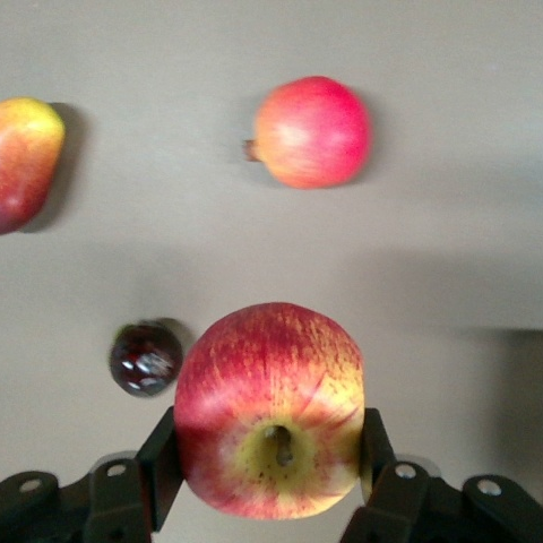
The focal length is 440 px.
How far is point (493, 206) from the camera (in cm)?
33.7
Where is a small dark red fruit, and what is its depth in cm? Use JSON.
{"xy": [144, 358], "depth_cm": 35.3}
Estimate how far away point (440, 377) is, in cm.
37.6
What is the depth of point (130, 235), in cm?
37.9
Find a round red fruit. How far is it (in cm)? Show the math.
Pixel: (310, 132)
Edges: (257, 111), (369, 156)
Span in the image = √((369 - 257)² + (156 - 111)²) = 121 px
Physical span ≈ 8.0 cm
Depth = focal length × physical span / span in the image = 440 × 8.0 / 121 = 29.1 cm
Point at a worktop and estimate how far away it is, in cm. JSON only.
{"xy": [500, 169], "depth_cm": 33.0}
